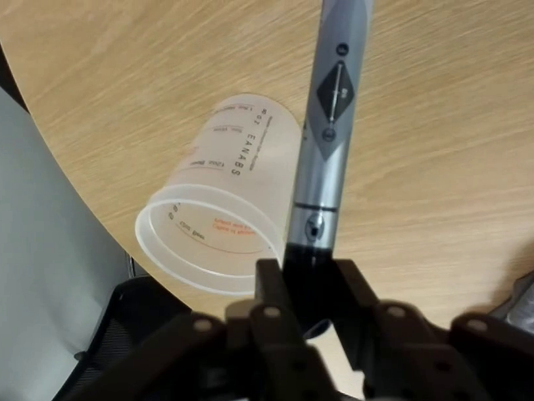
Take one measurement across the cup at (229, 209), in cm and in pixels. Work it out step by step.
Real size ~ 13.2 cm
Edges: (180, 279), (294, 119)
Apparent size = sqrt((294 - 180)**2 + (279 - 119)**2) = 196 px
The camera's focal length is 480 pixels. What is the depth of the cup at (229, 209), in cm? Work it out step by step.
Distance from the camera = focal length * real size / apparent size = 480 * 13.2 / 196 = 32.3 cm
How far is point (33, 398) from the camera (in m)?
1.320
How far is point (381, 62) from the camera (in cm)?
28.4
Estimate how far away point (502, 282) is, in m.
0.400
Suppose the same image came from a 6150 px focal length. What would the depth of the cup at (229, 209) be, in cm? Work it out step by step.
Distance from the camera = focal length * real size / apparent size = 6150 * 13.2 / 196 = 414.2 cm
